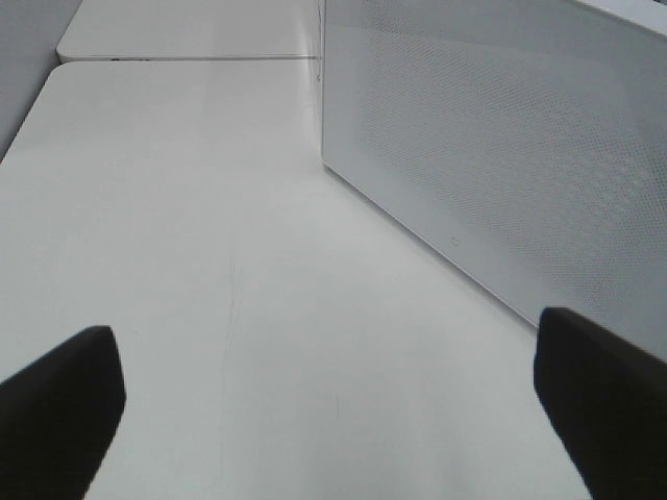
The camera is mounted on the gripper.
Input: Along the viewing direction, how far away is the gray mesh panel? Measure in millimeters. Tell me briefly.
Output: Somewhere near 335 millimetres.
